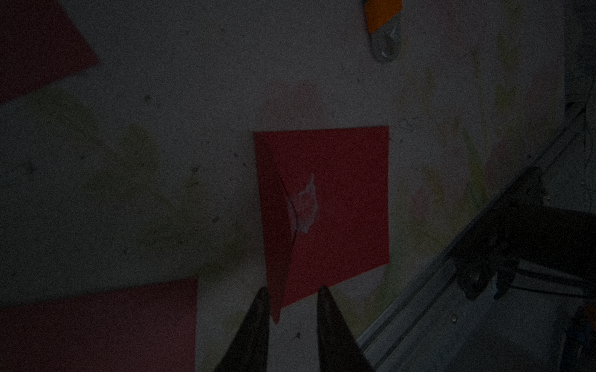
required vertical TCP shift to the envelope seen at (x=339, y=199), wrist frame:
7 millimetres up
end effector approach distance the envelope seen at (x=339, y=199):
69 millimetres
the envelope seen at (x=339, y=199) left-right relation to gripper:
right
